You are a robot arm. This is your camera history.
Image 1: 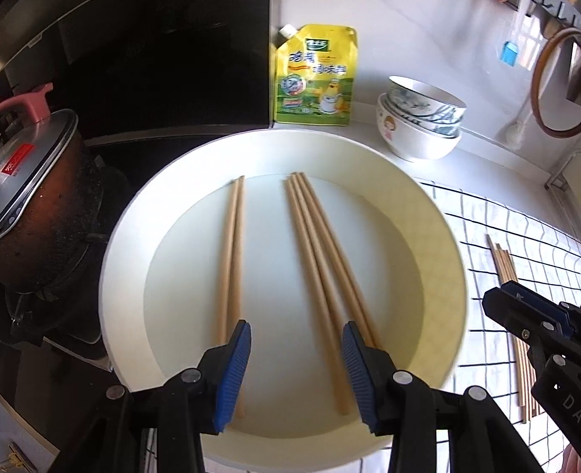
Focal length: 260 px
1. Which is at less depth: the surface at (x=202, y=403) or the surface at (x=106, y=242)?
The surface at (x=202, y=403)
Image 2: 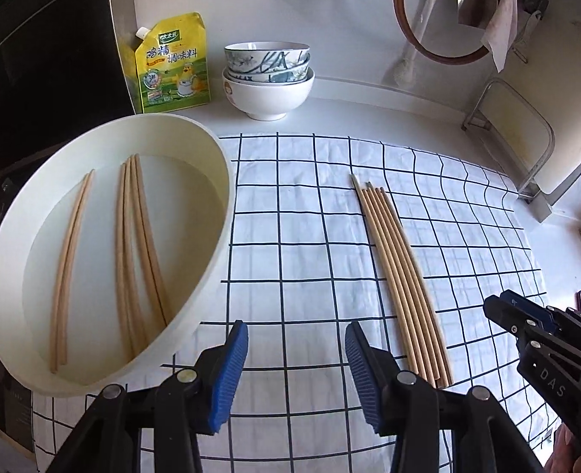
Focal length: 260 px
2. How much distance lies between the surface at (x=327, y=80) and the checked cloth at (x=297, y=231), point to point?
323 mm
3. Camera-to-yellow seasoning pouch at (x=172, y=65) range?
337 mm
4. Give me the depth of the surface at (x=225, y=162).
200 mm
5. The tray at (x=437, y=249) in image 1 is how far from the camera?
207 mm
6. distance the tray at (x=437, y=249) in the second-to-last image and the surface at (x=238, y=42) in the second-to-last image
341 mm
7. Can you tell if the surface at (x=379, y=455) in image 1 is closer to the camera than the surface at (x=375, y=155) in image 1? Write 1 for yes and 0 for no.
1
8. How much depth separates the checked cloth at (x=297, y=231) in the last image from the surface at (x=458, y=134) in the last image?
184 mm
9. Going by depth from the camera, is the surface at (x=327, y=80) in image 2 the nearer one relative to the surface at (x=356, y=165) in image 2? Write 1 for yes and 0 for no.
0
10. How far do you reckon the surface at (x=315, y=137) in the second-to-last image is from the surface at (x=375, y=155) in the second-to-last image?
64 mm
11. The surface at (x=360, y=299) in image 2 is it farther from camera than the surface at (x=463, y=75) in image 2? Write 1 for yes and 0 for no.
0
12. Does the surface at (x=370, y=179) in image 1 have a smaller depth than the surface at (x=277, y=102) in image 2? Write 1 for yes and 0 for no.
1
